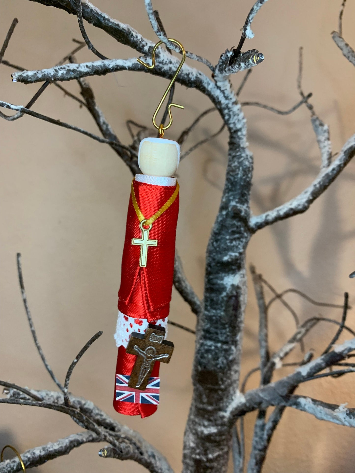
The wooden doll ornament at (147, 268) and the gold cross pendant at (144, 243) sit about 1.1 cm from each other.
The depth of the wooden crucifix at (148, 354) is 19.2 cm.
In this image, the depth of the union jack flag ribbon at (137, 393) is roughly 20.1 cm.
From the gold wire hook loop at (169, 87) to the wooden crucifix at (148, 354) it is 11.3 cm.
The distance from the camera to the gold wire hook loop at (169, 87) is 17.4 cm.
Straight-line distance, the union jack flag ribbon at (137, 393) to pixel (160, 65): 14.6 cm.
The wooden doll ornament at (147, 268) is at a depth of 18.6 cm.
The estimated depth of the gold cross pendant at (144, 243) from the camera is 18.4 cm.
